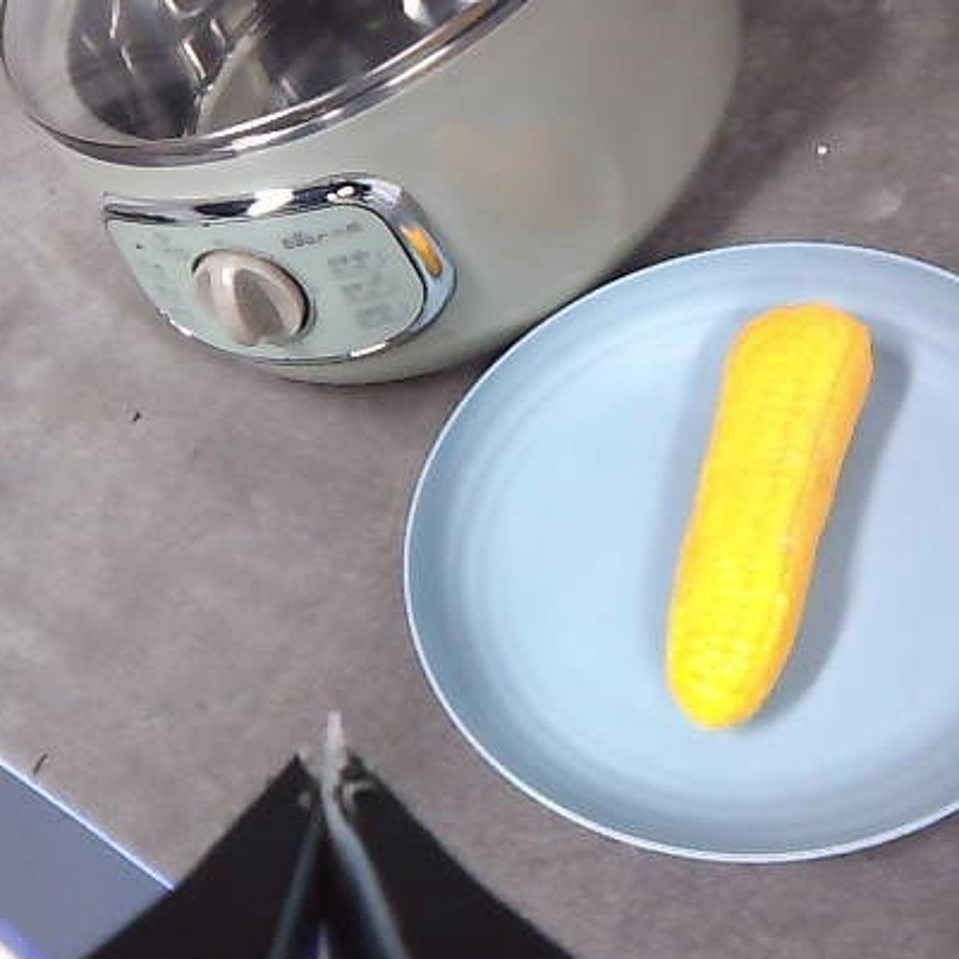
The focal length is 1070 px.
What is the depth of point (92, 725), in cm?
41.5
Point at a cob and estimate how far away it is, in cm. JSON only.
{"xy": [771, 510], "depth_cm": 29.9}
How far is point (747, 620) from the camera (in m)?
0.29
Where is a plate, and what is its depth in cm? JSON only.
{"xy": [548, 577], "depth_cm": 35.8}
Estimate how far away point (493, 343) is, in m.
0.38
